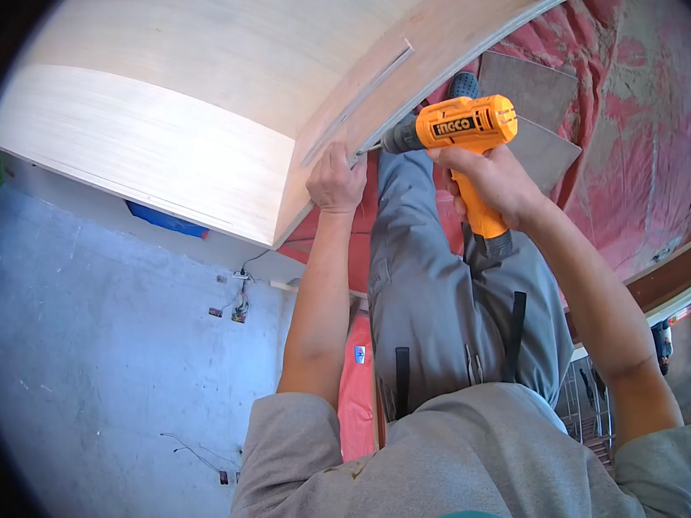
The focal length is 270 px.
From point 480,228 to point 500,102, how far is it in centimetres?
15.2

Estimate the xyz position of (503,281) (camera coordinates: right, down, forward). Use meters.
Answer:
(0.304, 0.043, 0.449)

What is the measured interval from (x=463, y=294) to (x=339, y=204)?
285 mm

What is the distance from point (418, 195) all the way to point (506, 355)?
0.45 metres

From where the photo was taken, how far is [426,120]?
26.7 centimetres

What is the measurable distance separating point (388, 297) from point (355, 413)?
175.5 centimetres

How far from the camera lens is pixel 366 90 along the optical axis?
446mm

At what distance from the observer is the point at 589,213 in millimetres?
1100

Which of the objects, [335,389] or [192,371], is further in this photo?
[192,371]

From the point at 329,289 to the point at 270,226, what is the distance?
342 millimetres

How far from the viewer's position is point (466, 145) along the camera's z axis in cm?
25.9

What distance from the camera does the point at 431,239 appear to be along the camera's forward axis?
1.804 ft

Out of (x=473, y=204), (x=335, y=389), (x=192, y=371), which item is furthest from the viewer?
(x=192, y=371)

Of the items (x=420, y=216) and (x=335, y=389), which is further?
(x=420, y=216)

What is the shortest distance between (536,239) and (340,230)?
1.032 ft

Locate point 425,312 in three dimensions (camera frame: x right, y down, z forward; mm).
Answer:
(146, 98, 463)

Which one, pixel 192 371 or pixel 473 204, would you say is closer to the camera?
pixel 473 204

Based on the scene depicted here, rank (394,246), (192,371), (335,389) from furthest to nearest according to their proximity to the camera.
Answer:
(192,371), (394,246), (335,389)

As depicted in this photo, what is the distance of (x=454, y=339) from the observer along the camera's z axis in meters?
0.43

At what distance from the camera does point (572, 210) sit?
1073 millimetres

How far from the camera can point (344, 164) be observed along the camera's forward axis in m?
0.43

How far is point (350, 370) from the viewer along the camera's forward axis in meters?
2.01

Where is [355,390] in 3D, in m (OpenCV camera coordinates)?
(0.058, 1.061, 1.962)
